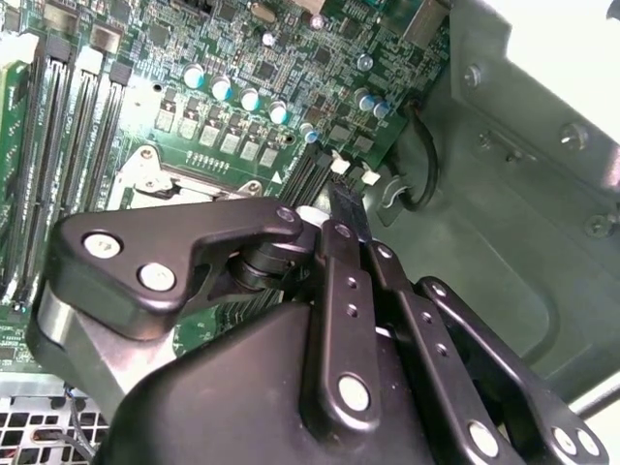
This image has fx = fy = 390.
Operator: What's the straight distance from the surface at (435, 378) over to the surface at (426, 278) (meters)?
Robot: ~0.053 meters
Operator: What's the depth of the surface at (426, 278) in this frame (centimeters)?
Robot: ~12.7 centimeters
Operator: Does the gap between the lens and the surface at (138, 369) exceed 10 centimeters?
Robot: nope
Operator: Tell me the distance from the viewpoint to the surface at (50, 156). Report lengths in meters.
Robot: ~0.170 meters
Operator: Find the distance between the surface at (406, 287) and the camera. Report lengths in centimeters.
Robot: ~11.3 centimeters
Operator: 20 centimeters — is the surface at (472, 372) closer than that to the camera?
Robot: yep
